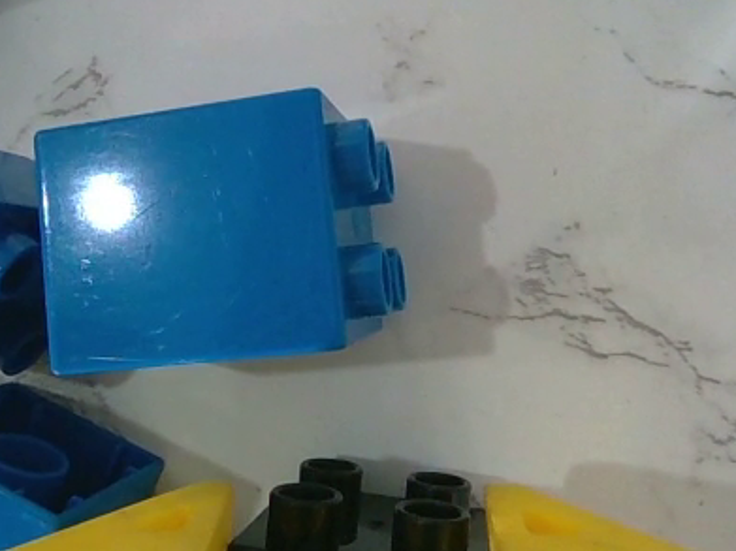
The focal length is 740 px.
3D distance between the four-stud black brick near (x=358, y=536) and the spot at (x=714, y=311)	6.1 cm
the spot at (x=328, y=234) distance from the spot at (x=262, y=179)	1.0 cm
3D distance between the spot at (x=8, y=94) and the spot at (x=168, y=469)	7.1 cm
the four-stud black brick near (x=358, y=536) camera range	9.8 cm
